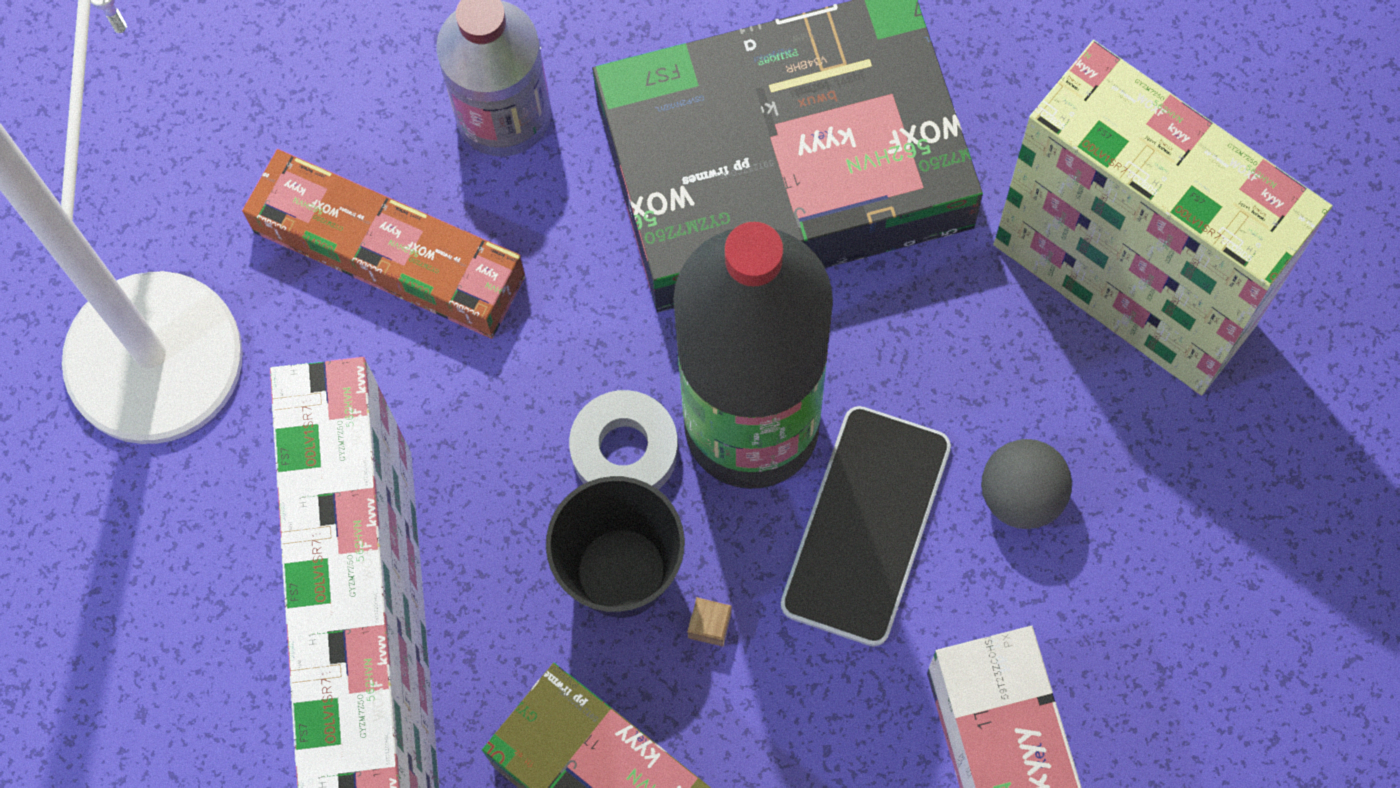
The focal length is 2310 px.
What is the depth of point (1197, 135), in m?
1.33
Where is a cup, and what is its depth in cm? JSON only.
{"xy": [615, 545], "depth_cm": 146.7}
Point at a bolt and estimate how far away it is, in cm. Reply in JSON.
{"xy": [111, 14], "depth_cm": 137.8}
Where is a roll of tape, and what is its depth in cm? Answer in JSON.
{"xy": [620, 415], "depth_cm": 147.8}
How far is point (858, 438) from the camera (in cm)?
148.2
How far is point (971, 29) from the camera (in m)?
1.58
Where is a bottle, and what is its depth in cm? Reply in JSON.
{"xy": [752, 353], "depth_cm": 124.8}
